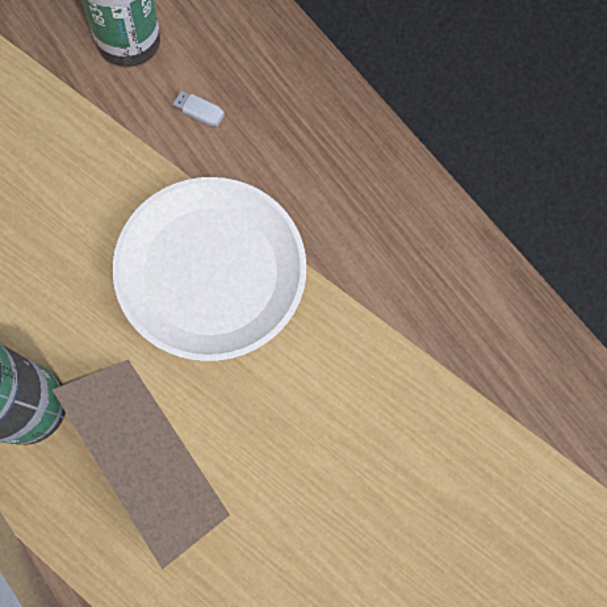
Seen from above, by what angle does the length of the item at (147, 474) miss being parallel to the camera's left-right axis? 54°
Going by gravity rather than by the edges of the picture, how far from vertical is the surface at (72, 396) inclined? 47°
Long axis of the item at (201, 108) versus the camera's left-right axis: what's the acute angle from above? 26°
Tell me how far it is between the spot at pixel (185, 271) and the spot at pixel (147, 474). 0.146 meters
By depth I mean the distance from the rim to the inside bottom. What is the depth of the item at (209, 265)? 0.012 meters
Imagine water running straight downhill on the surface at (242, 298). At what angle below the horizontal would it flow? 0°
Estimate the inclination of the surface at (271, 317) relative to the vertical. 55°
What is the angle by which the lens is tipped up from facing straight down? 17°
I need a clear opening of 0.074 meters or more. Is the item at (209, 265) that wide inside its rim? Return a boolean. true
